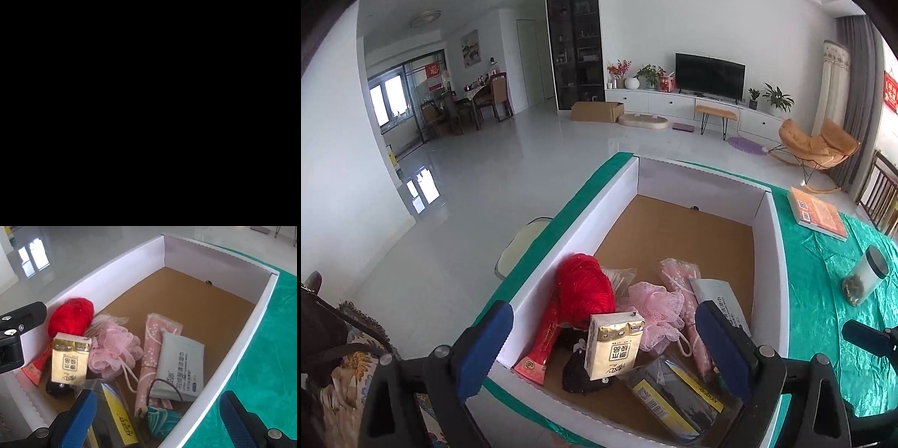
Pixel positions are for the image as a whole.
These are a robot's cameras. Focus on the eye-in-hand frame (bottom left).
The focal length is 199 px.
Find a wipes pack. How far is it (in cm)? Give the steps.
Pixel: (180, 366)
Edges: (157, 364), (203, 373)
Span in pixels = sqrt((203 - 157)^2 + (373 - 364)^2) = 47 px
Real span: about 7.2 cm
Depth = focal length * real span / span in pixels = 199 * 7.2 / 47 = 30.5 cm
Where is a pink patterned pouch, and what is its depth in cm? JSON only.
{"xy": [156, 342], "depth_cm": 31.5}
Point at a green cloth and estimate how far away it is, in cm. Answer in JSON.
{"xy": [288, 384], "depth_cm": 28.5}
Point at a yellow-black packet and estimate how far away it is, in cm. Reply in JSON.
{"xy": [112, 423], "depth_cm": 22.3}
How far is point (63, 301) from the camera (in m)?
0.322
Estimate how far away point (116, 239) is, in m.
1.941
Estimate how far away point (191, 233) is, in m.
1.935
